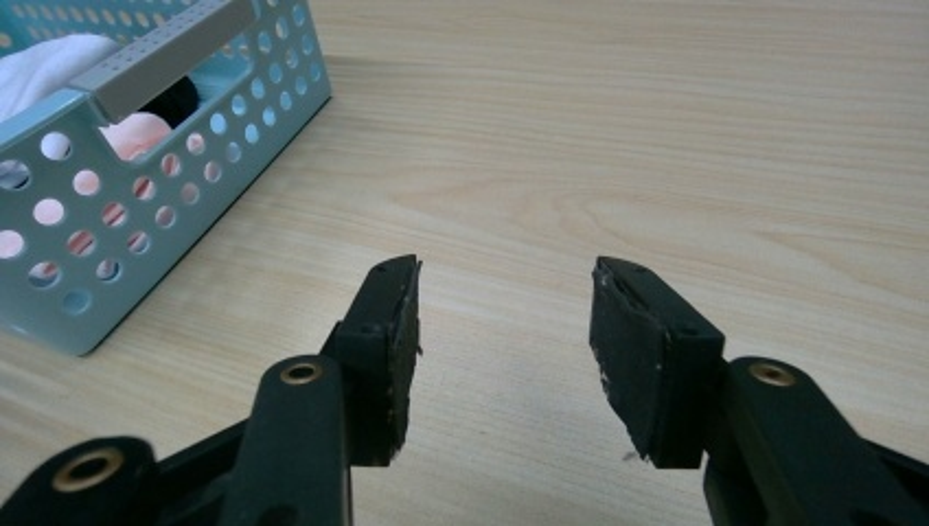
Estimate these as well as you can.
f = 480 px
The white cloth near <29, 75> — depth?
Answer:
23.6 centimeters.
